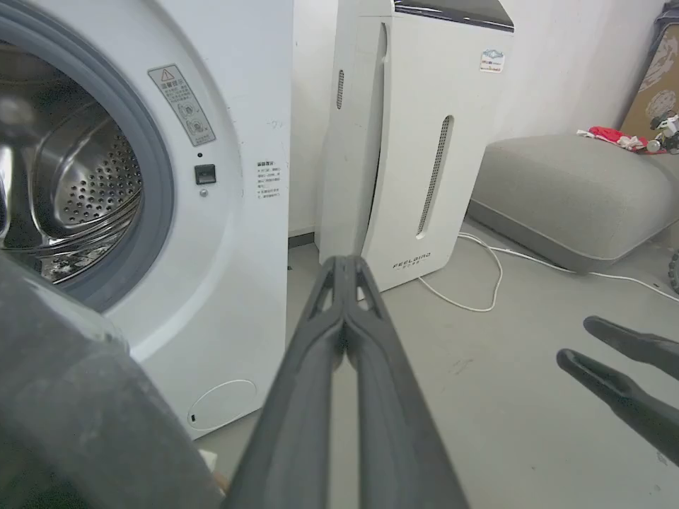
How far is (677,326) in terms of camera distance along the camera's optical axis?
3.187ft

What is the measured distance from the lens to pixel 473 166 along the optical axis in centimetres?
82.2

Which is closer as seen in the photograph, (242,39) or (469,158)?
(242,39)

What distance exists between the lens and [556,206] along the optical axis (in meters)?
1.080

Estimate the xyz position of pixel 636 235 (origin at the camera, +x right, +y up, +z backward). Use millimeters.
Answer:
(987, 64, -1082)

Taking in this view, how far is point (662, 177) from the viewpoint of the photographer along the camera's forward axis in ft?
3.645

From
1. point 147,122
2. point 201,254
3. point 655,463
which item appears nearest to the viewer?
point 147,122

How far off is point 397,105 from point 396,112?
0.013 metres

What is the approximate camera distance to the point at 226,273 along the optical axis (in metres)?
0.448

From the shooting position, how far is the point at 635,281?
45.21 inches

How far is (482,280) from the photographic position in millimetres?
1093

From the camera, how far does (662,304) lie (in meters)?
1.059

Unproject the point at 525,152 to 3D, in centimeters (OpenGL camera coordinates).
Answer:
(65.1, 35.8, -116.8)

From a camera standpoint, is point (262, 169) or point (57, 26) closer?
point (57, 26)

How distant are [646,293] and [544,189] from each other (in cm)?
50.0

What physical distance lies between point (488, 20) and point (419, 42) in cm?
17.7

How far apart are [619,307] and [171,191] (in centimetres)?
125.9

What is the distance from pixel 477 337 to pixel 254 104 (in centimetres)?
78.5

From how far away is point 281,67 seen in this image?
345 millimetres

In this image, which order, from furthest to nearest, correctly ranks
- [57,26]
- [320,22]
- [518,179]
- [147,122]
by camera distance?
[518,179] > [320,22] > [147,122] > [57,26]

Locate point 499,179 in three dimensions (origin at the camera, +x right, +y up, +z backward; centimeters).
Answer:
(57.1, 26.7, -120.4)

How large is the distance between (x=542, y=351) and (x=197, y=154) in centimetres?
90.0

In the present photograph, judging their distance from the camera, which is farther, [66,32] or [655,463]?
[655,463]
